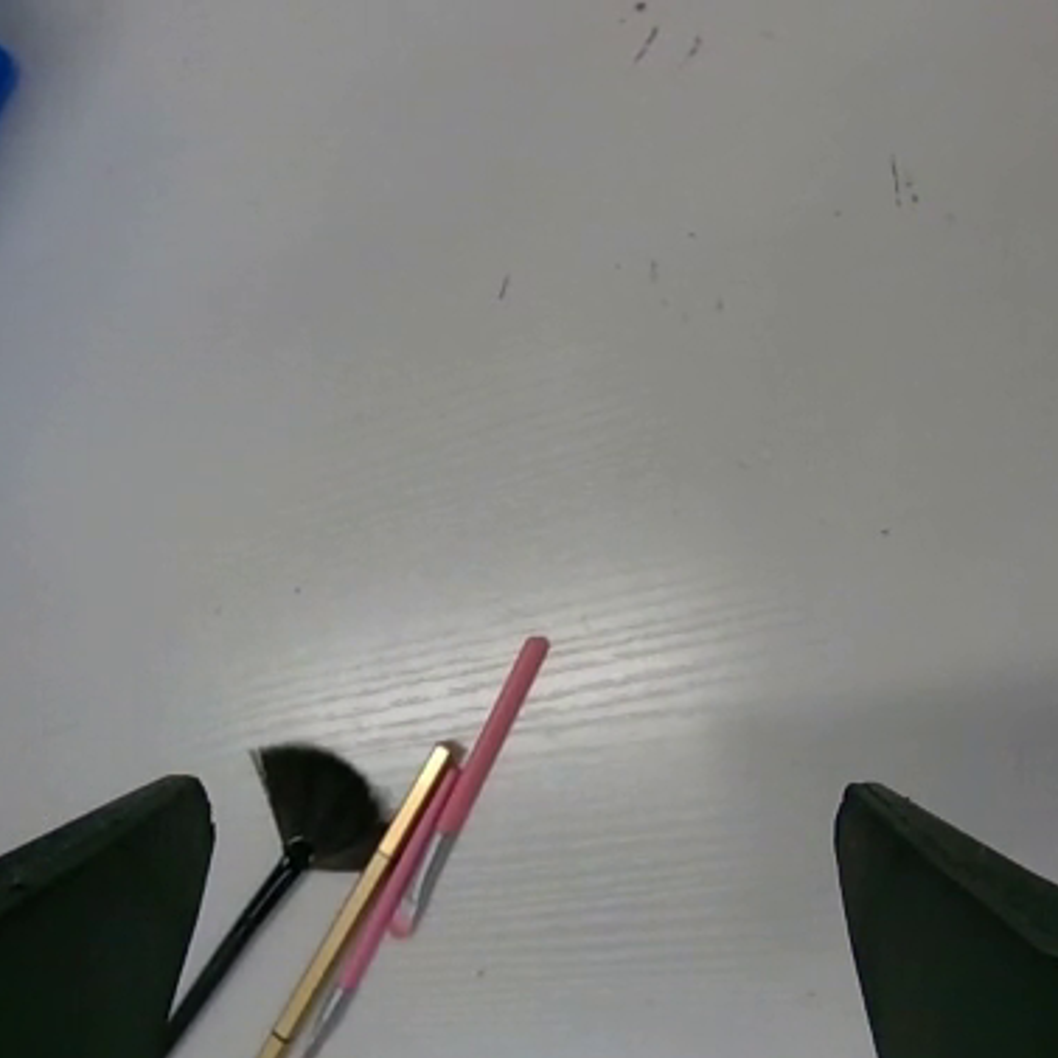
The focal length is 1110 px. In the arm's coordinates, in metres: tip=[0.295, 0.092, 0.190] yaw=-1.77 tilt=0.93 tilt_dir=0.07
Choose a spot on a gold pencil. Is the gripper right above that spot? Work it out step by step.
Gold pencil: at (290, 1022)
Going straight down, the gripper lands at: (751, 738)
Offset right in the picture ~ -0.148 m
Offset up in the picture ~ -0.094 m
Picture right, in the arm's axes = (cos(yaw), sin(yaw)) = (cos(-1.77), sin(-1.77)) = (-0.198, -0.980)
Picture up, in the arm's axes = (-sin(yaw), cos(yaw)) = (0.980, -0.198)
Move = offset right * picture right + offset up * picture up = -0.148 * (-0.198, -0.980) + (-0.094) * (0.980, -0.198) = (-0.063, 0.164) m
Target = tip + move = (0.295, 0.092) + (-0.063, 0.164) = (0.232, 0.256) m
Length of the move = sqrt((-0.063)**2 + 0.164**2) = 0.176 m
Lined up (within 0.02 m)? 0.176 >= 0.02, so no
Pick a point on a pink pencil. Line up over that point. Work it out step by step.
Pink pencil: at (383, 910)
Going straight down, the gripper lands at: (751, 738)
Offset right in the picture ~ -0.115 m
Offset up in the picture ~ -0.056 m
Picture right, in the arm's axes = (cos(yaw), sin(yaw)) = (cos(-1.77), sin(-1.77)) = (-0.198, -0.980)
Picture up, in the arm's axes = (-sin(yaw), cos(yaw)) = (0.980, -0.198)
Move = offset right * picture right + offset up * picture up = -0.115 * (-0.198, -0.980) + (-0.056) * (0.980, -0.198) = (-0.032, 0.124) m
Target = tip + move = (0.295, 0.092) + (-0.032, 0.124) = (0.263, 0.216) m
Length of the move = sqrt((-0.032)**2 + 0.124**2) = 0.128 m
Already lined up (within 0.02 m)? 0.128 >= 0.02, so no
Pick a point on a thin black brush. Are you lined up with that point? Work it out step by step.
Thin black brush: at (326, 806)
Going straight down, the gripper lands at: (751, 738)
Offset right in the picture ~ -0.134 m
Offset up in the picture ~ -0.024 m
Picture right, in the arm's axes = (cos(yaw), sin(yaw)) = (cos(-1.77), sin(-1.77)) = (-0.198, -0.980)
Picture up, in the arm's axes = (-sin(yaw), cos(yaw)) = (0.980, -0.198)
Move = offset right * picture right + offset up * picture up = -0.134 * (-0.198, -0.980) + (-0.024) * (0.980, -0.198) = (0.003, 0.136) m
Target = tip + move = (0.295, 0.092) + (0.003, 0.136) = (0.298, 0.228) m
Length of the move = sqrt(0.003**2 + 0.136**2) = 0.136 m
Lined up (within 0.02 m)? 0.136 >= 0.02, so no
